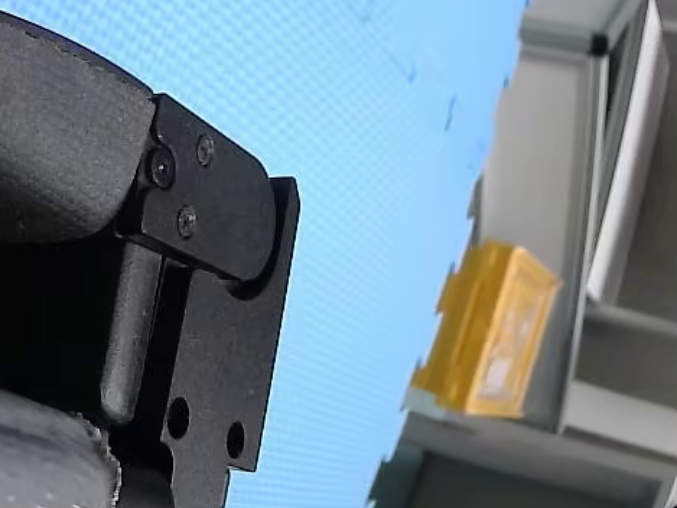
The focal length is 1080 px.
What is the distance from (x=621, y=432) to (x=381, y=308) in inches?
52.57

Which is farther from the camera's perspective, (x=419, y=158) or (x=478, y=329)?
(x=478, y=329)

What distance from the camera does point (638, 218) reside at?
5.543 ft

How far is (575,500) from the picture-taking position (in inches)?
49.49

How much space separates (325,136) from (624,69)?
120.1 cm

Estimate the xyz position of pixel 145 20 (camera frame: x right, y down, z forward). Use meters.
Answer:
(-0.051, -0.062, 0.276)

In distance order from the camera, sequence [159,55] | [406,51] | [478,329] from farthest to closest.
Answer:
[478,329]
[406,51]
[159,55]

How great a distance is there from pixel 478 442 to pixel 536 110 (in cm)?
45.3

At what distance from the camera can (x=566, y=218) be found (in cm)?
145.5

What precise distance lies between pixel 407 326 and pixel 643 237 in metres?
1.28

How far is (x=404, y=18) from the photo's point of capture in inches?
16.50

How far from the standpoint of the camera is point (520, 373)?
1410mm

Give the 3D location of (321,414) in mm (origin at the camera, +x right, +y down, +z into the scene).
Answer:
(-7, 68, 443)

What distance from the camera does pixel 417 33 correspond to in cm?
43.2

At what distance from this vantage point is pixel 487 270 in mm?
1275

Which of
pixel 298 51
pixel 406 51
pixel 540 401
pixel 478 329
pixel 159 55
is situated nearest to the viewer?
pixel 159 55

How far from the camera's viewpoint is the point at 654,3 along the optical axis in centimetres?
151.8

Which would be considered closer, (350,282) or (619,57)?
(350,282)

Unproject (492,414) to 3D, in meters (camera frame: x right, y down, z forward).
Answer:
(0.204, 0.214, 1.364)

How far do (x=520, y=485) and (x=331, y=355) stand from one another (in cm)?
96.2

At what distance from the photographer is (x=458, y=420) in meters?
1.32

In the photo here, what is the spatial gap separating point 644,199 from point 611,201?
18.6cm

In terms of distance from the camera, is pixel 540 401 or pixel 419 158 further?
pixel 540 401
